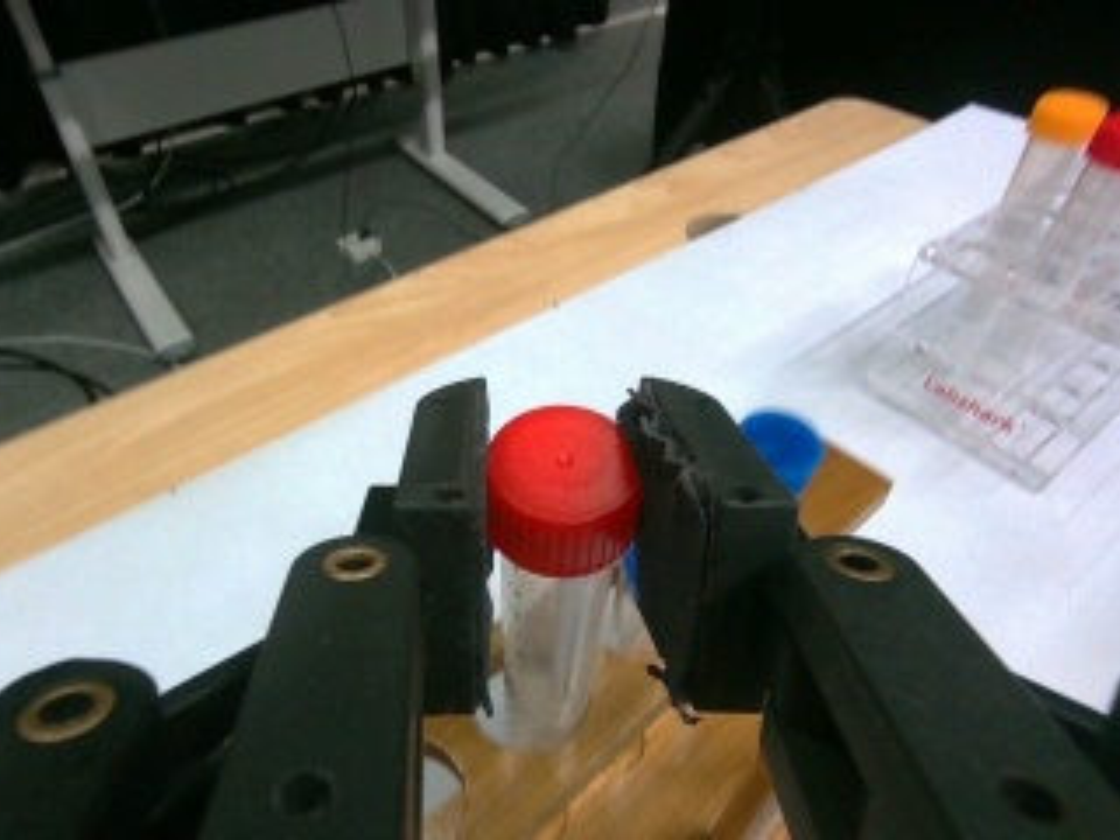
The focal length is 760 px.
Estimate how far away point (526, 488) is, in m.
0.09
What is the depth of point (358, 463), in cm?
31.2
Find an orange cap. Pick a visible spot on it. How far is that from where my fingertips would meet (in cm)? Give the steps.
Where the fingertips would meet: at (554, 471), depth ≈ 11.4 cm
Orange cap: at (1069, 113), depth ≈ 25.8 cm
Ahead = object depth - fingertip depth = 25.8 - 11.4 = 14.4 cm
Right of the fingertips ≈ 18.9 cm
Down from the fingertips ≈ -11.3 cm
Distance = √(ahead² + right² + down²) = √(14.4² + 18.9² + (-11.3)²) = 26.3 cm
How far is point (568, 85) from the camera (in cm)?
218.1
